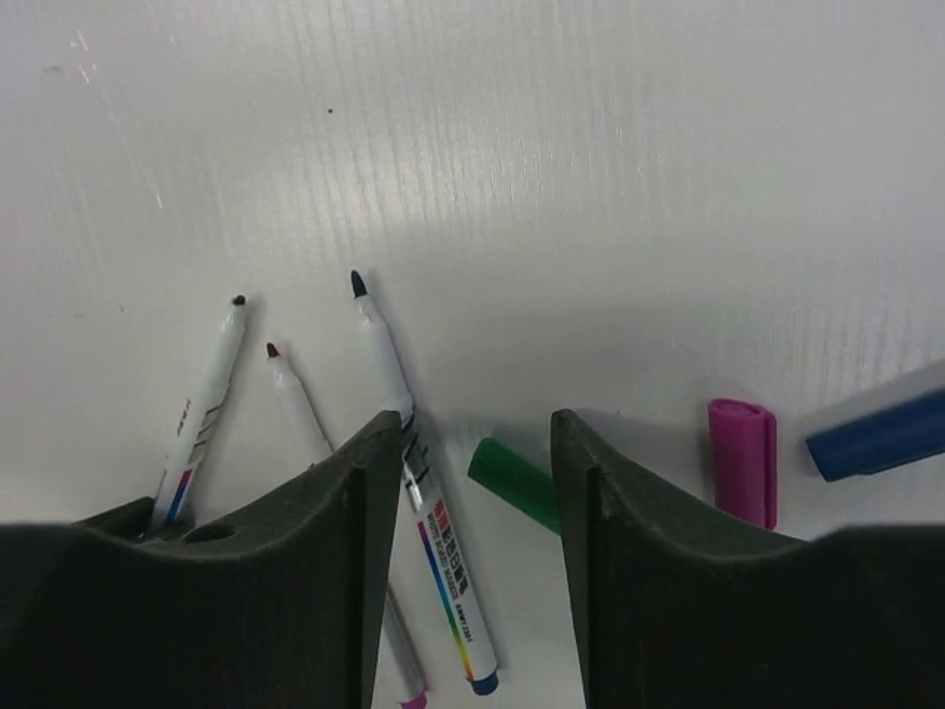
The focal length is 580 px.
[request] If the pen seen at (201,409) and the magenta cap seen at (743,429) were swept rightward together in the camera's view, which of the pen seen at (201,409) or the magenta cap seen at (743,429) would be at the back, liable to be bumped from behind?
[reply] The pen.
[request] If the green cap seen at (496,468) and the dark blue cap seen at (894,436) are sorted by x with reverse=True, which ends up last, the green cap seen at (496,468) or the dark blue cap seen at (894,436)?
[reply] The green cap.
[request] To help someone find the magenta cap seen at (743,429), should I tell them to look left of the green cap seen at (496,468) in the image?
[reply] No.
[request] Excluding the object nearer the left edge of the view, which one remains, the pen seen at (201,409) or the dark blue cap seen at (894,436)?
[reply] The dark blue cap.
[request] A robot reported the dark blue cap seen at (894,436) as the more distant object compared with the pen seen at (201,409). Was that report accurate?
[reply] No.
